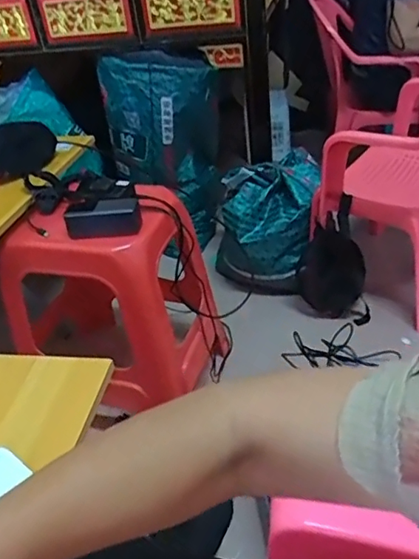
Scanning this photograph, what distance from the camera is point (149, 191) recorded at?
101.3 centimetres

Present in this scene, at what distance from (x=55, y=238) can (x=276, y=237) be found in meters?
0.56

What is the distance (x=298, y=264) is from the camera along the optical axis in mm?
1336

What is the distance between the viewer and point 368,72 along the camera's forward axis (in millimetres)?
1468

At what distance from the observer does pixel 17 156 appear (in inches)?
42.24

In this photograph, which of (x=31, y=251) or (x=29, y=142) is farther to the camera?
(x=29, y=142)

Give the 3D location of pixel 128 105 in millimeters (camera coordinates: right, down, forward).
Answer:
(-209, -446, 1362)

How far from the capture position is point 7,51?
1353mm

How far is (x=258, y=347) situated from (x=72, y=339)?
0.49 meters

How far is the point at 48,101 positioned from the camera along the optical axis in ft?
4.80

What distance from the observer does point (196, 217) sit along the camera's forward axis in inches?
63.30

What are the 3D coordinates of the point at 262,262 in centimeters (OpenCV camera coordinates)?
(13.5, -4.4, 135.5)

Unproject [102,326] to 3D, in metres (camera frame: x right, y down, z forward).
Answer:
(-0.280, 0.122, 1.386)

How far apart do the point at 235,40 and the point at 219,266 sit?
567mm

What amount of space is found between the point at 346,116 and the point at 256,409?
1.63 metres

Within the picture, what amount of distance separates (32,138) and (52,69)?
2.084ft

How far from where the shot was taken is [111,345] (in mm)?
1413

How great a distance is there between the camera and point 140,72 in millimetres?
1301

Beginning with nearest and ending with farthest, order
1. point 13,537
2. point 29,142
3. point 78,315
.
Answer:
point 13,537, point 29,142, point 78,315

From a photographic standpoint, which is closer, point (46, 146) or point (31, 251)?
point (31, 251)

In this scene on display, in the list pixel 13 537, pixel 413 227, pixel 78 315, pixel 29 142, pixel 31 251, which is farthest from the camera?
pixel 78 315

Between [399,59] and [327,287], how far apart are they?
64.3 cm

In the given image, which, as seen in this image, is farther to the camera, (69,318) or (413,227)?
(69,318)
